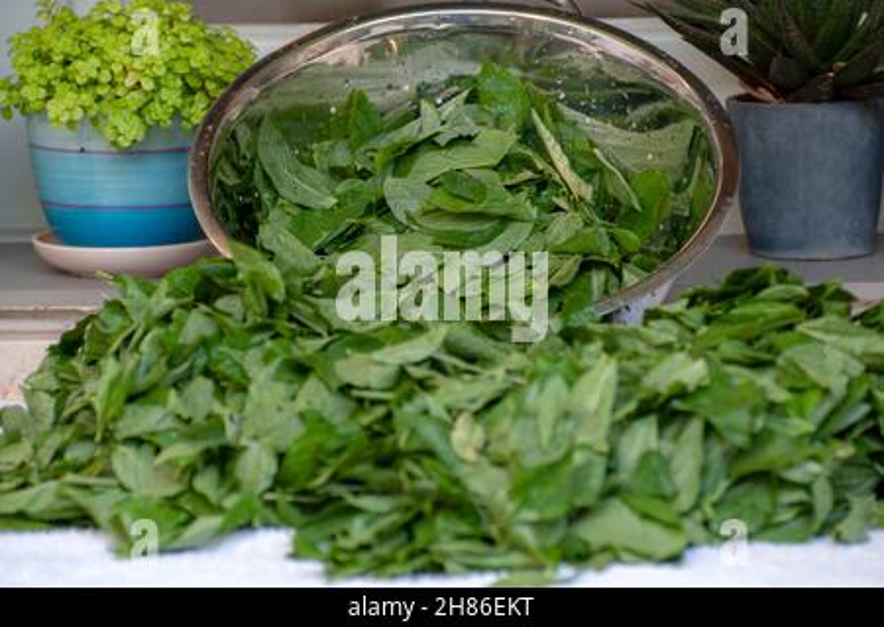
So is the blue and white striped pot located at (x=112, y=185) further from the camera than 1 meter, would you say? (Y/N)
Y

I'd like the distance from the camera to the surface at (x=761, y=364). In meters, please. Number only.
1.17

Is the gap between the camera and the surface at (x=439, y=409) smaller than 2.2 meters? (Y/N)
Y

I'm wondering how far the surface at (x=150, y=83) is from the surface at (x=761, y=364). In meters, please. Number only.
0.65

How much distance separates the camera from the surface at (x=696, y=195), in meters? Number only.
1.51

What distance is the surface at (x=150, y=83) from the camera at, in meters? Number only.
1.68

